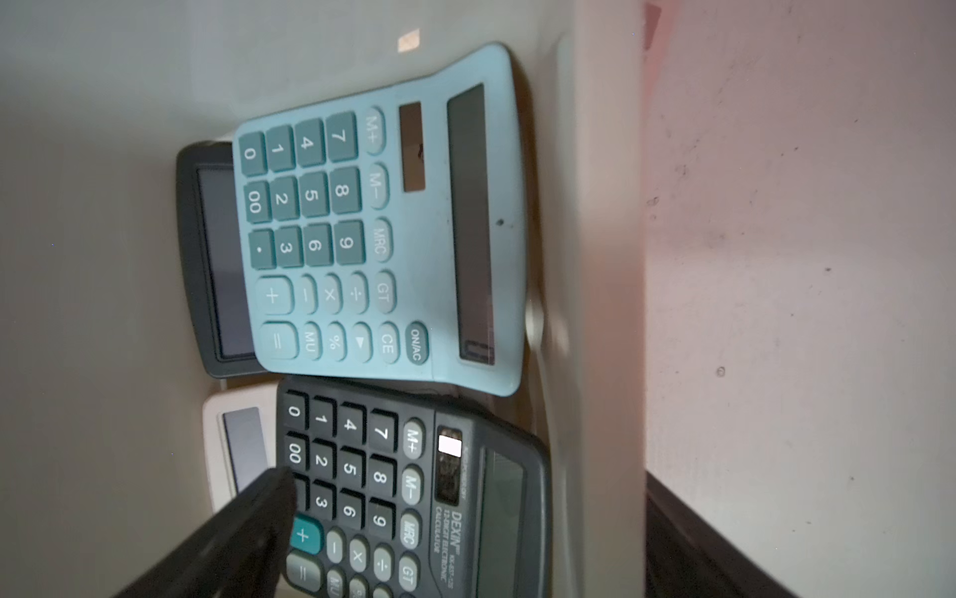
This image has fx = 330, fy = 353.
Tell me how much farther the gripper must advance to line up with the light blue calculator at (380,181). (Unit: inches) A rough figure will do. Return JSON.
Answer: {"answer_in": 3}
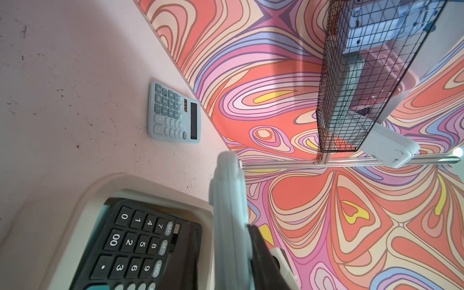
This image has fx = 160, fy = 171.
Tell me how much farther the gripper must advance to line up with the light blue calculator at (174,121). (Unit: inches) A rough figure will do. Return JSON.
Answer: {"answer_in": 12}
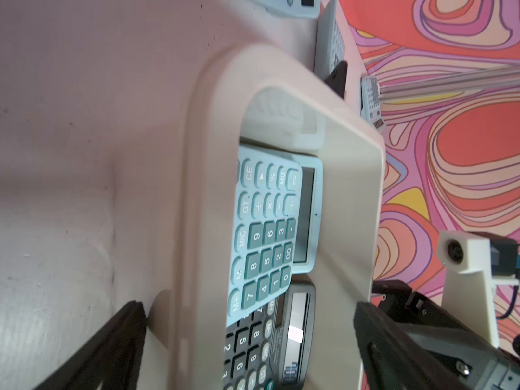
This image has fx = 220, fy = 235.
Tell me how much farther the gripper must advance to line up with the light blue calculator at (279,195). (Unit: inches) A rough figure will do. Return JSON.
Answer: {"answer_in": 3}
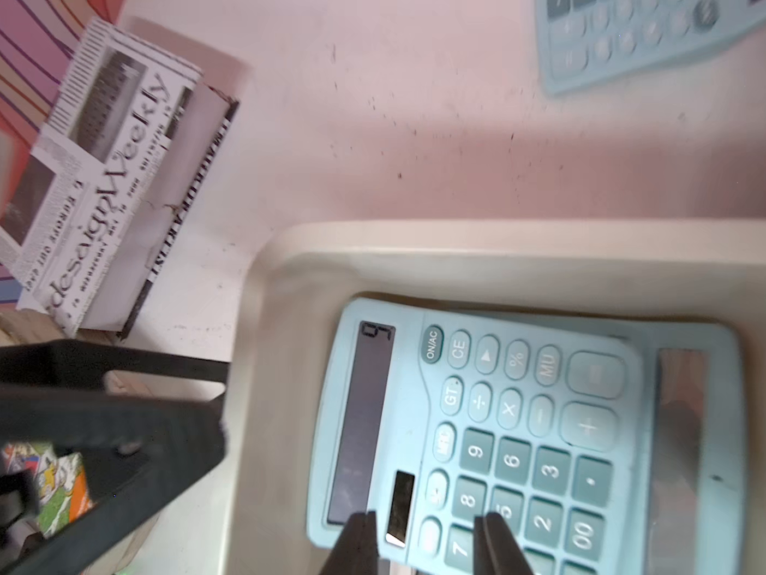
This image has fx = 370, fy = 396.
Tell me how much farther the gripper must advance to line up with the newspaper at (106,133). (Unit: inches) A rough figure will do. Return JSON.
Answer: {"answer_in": 12}
